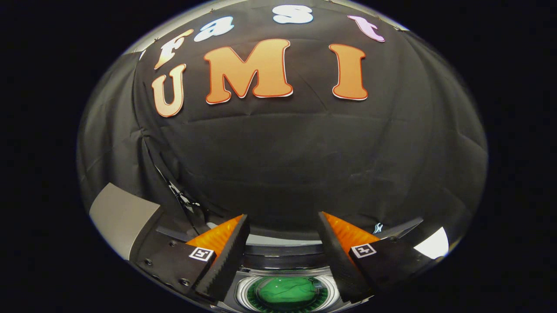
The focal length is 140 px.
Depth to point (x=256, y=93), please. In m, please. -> The depth is 0.521 metres.
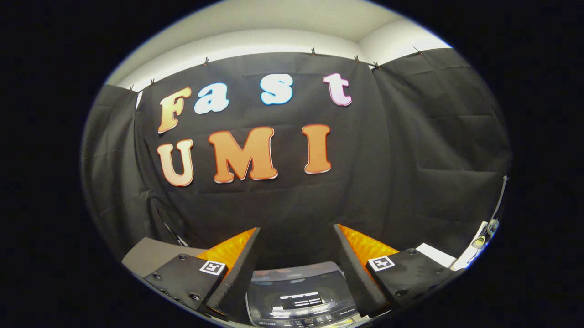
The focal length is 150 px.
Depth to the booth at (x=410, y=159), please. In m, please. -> The depth is 0.764 metres.
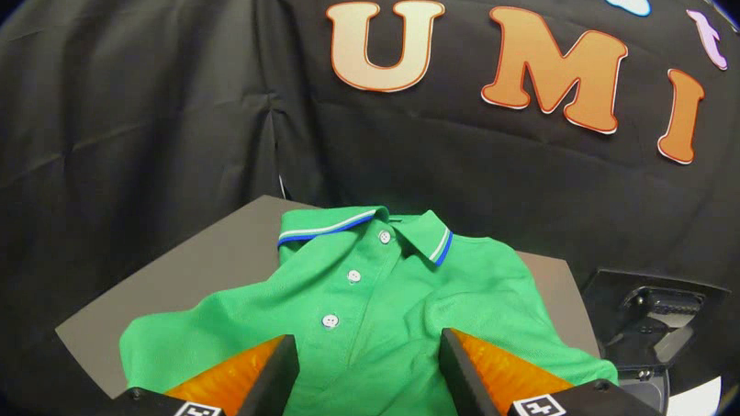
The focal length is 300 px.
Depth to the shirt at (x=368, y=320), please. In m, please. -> The depth is 0.170 metres.
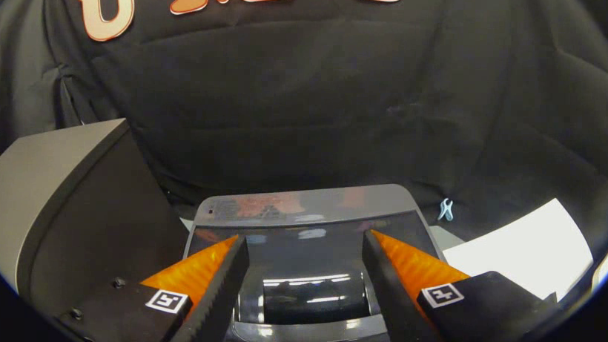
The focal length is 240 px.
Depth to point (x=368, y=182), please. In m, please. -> The depth is 1.050 metres.
